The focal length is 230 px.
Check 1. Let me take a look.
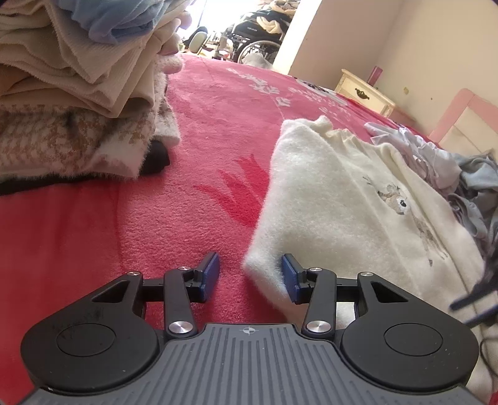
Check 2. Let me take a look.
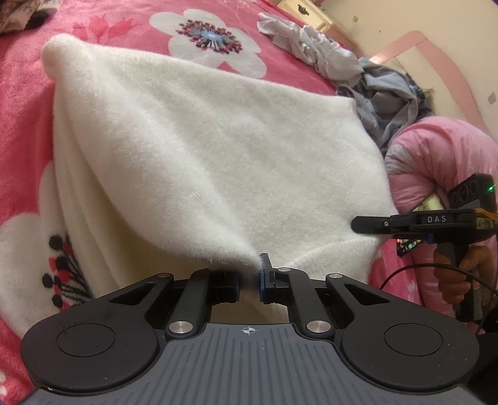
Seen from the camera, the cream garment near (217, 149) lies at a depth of 18.0 cm.
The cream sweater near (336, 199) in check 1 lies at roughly 19.5 cm from the camera.
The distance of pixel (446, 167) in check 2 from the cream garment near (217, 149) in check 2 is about 44.8 cm.
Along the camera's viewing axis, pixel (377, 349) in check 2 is 4.6 cm out.
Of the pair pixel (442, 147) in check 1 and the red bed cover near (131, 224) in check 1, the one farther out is pixel (442, 147) in check 1.
